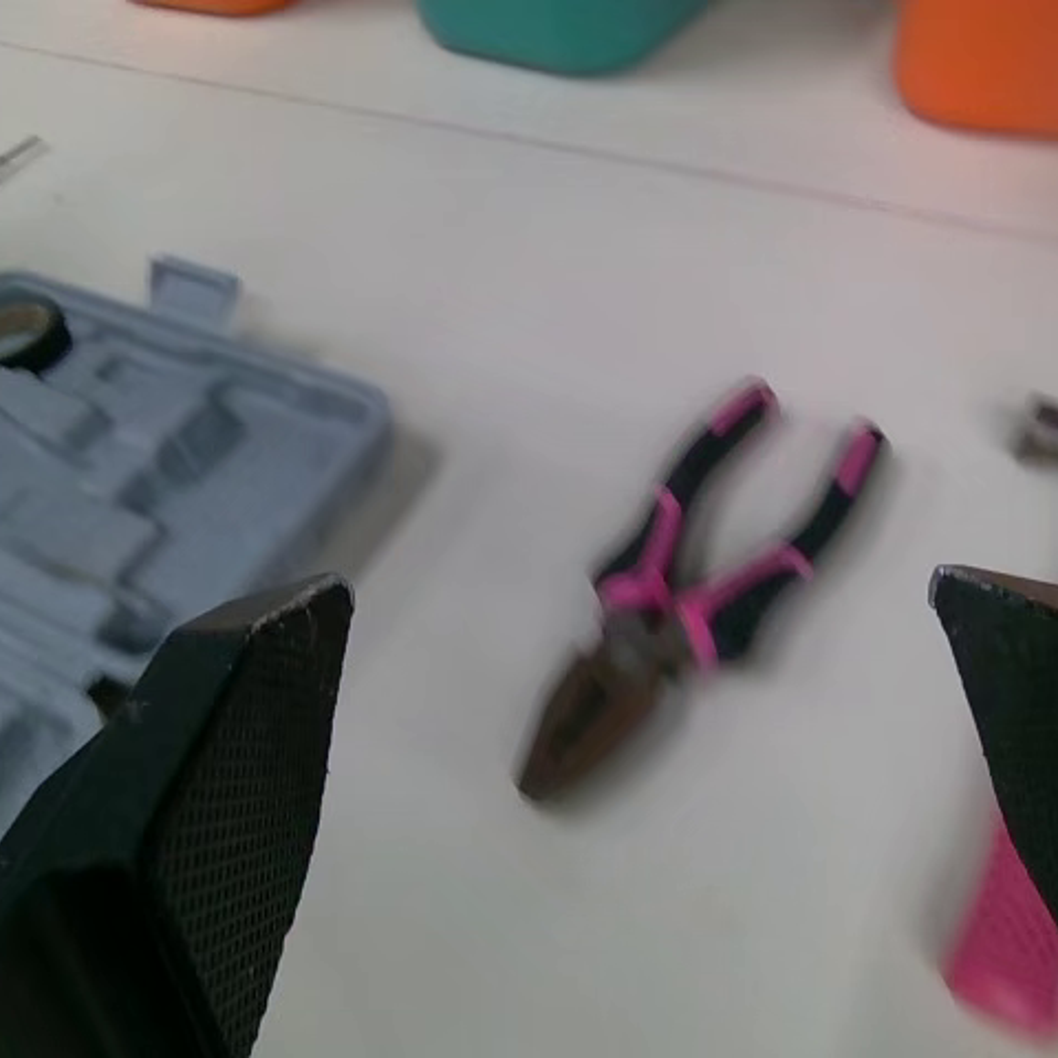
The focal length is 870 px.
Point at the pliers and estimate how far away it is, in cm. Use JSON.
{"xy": [662, 629], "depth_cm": 23.1}
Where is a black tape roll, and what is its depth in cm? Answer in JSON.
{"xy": [20, 331], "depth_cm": 33.6}
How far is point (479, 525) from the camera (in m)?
0.273
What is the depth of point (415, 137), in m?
0.436
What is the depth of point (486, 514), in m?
0.275
